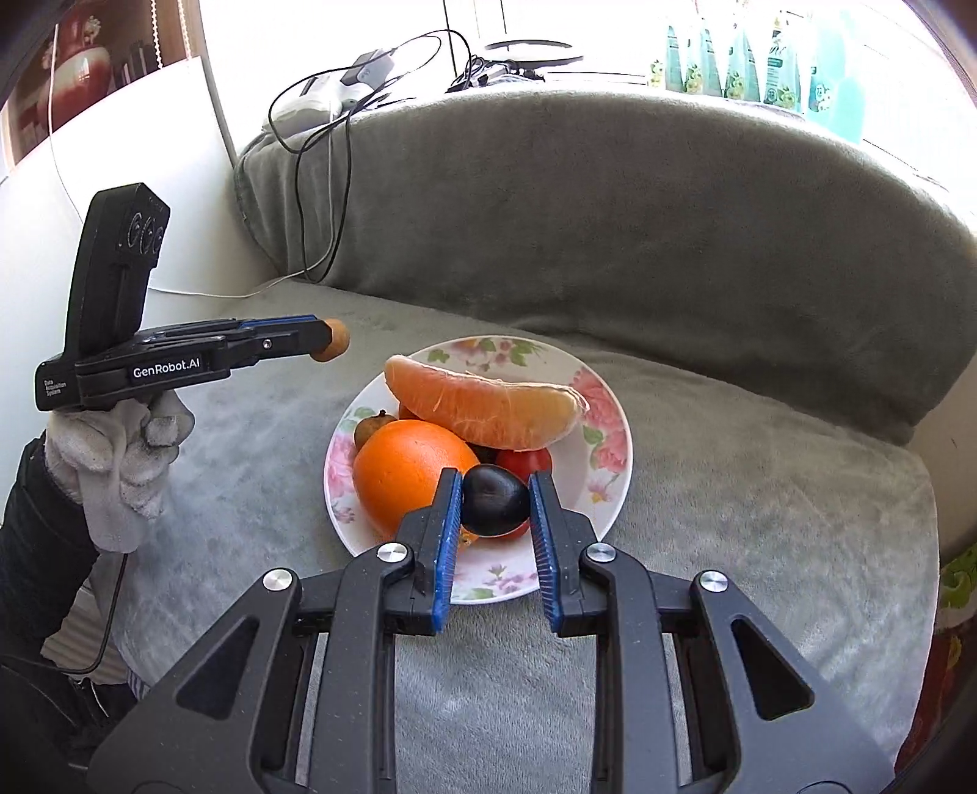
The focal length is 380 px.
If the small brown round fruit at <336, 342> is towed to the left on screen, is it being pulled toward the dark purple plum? no
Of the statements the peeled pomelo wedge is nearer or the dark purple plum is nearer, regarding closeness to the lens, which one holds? the dark purple plum is nearer
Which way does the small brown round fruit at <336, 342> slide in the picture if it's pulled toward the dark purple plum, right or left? right
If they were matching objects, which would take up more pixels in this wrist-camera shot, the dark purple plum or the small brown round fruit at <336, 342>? the dark purple plum
